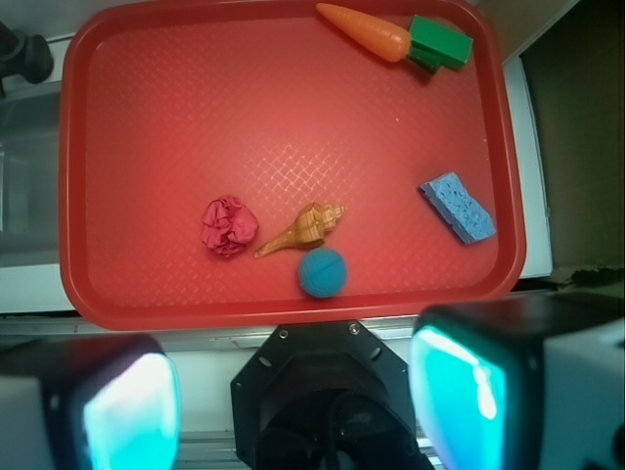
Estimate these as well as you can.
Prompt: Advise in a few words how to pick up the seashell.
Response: Gently, around its wider end

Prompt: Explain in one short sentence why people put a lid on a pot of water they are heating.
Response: The lid traps heat so the water boils faster.

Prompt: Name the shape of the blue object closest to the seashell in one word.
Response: Sphere

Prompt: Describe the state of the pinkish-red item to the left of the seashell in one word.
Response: Crumpled

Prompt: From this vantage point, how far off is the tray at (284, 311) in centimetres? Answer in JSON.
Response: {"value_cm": 25.5}

